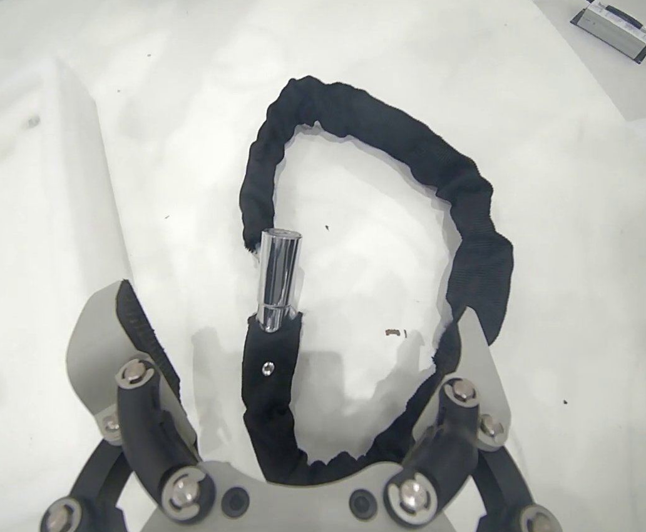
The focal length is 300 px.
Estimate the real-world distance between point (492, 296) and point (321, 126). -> 6 in.
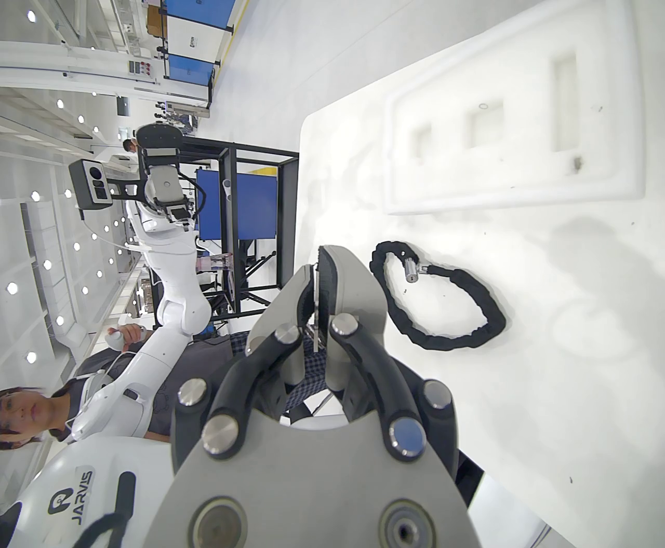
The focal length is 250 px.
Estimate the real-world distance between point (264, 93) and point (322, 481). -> 130 in.
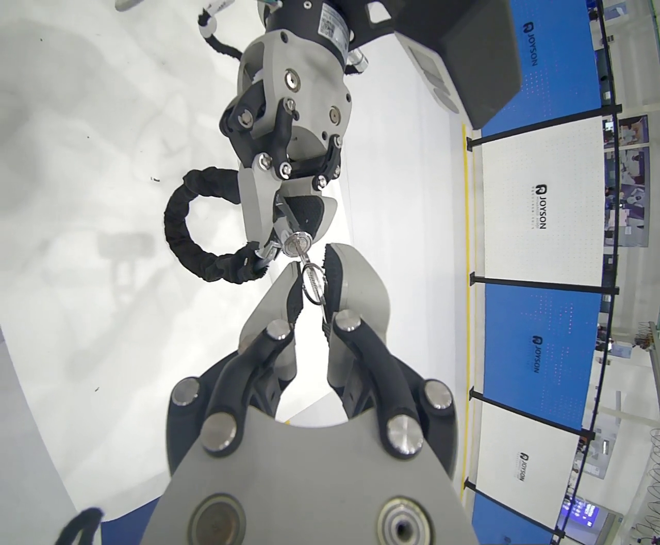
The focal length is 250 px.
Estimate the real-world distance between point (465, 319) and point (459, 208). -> 47 in.
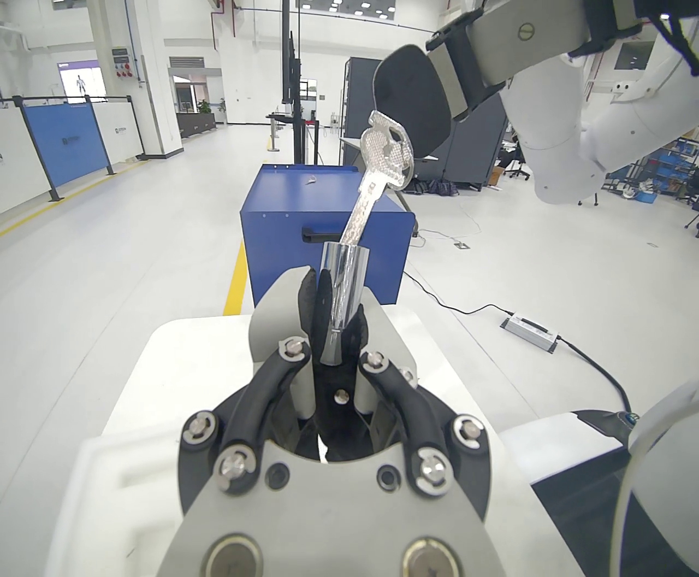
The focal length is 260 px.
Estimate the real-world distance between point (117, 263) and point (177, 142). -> 185 in.
